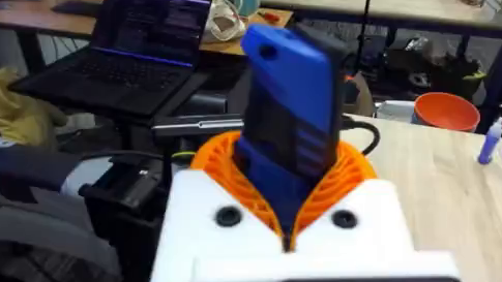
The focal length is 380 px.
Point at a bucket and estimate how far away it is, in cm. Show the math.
Position in the image: (442, 111)
Edge pixels: (415, 105), (479, 117)
Span in pixels = sqrt((479 - 415)^2 + (117 - 105)^2) = 65 px
Actual span: about 14.9 cm
Distance from the camera = focal length * actual span / span in pixels = 380 * 14.9 / 65 = 87.1 cm
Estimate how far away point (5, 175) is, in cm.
37.0
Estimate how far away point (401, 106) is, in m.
1.032
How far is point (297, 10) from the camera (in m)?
1.981
